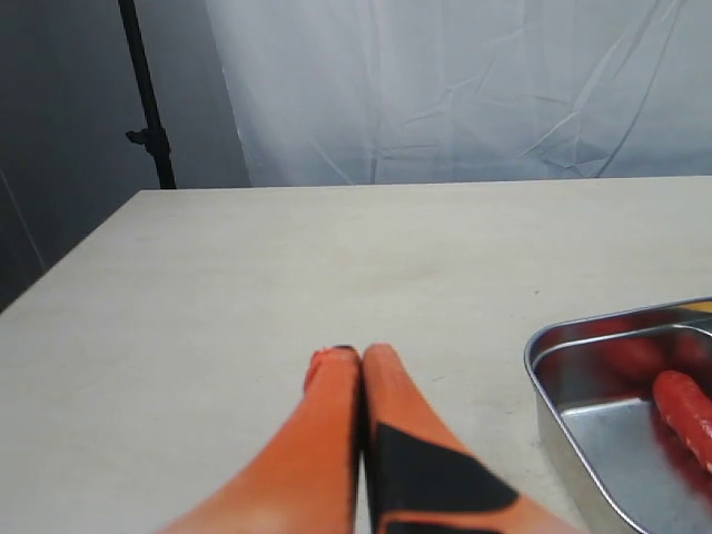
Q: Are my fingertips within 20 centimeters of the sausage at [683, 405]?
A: no
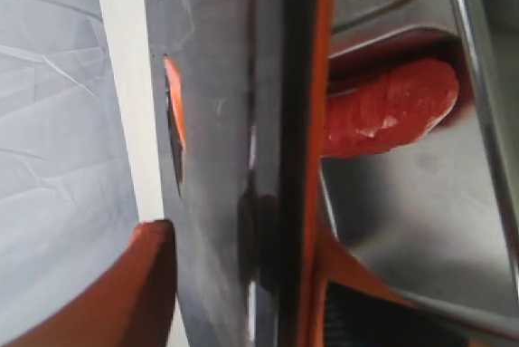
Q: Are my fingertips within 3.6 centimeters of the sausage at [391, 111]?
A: no
